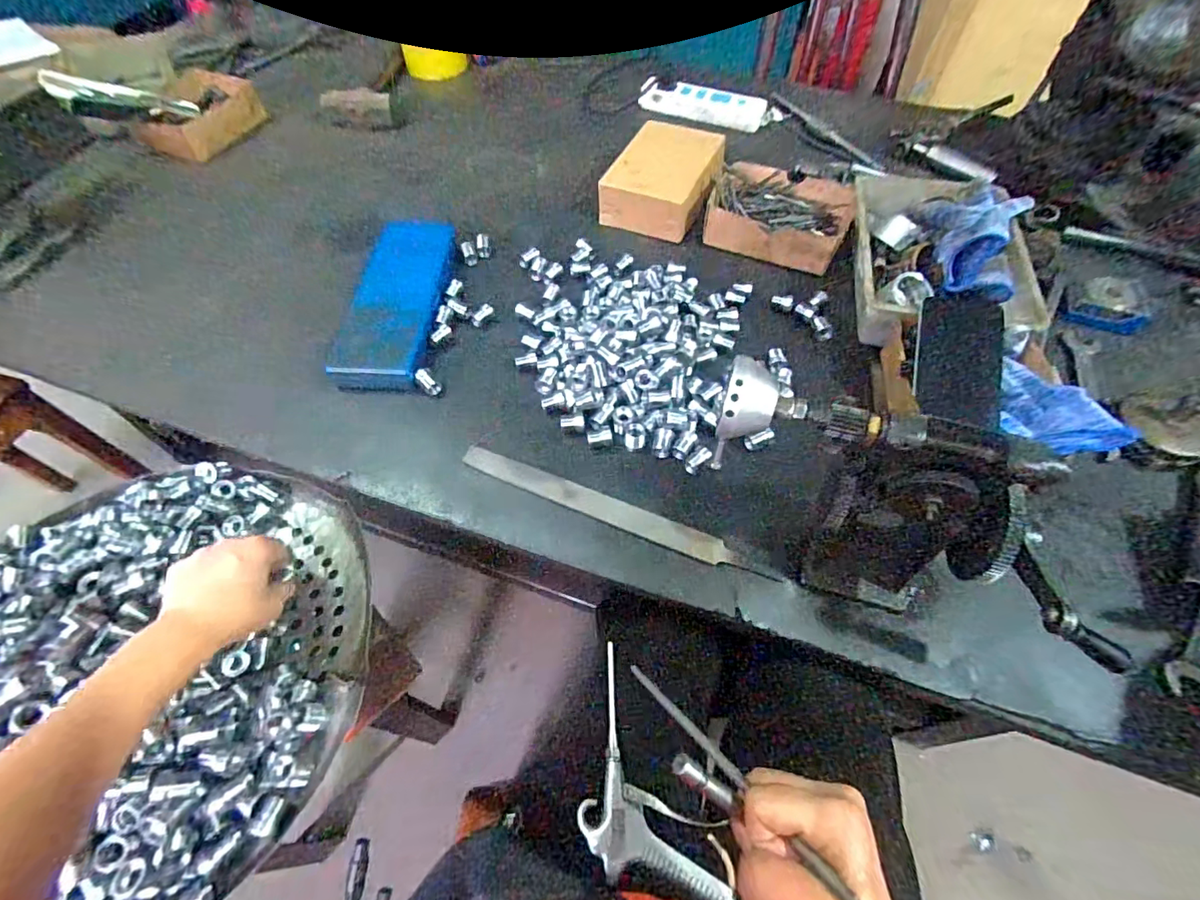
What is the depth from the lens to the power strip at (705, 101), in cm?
85.1
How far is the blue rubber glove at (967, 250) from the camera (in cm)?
57.3
